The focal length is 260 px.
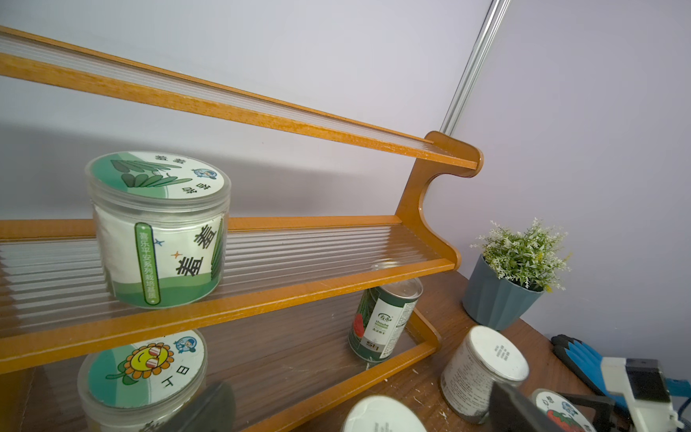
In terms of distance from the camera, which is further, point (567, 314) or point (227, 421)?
point (567, 314)

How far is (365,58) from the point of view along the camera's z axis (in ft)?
1.74

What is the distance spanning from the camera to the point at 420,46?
600 millimetres

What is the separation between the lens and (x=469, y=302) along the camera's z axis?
55.6 cm

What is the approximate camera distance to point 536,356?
1.647 feet

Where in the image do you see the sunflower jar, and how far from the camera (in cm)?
(142, 381), 20.1 cm

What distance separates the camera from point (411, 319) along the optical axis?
18.23 inches

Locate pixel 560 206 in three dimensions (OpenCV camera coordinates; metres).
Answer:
(0.490, -0.019, 0.585)

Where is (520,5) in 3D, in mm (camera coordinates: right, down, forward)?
(410, -459, 641)

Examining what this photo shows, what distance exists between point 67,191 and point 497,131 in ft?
2.74

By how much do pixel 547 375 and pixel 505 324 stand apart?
104 millimetres

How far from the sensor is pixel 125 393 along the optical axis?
193 mm

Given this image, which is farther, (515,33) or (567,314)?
(515,33)

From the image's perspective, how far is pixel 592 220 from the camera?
54.3 centimetres

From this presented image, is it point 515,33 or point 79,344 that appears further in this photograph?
point 515,33

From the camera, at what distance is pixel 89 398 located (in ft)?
0.61

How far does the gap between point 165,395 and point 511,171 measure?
762 mm

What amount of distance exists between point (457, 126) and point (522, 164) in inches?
8.23
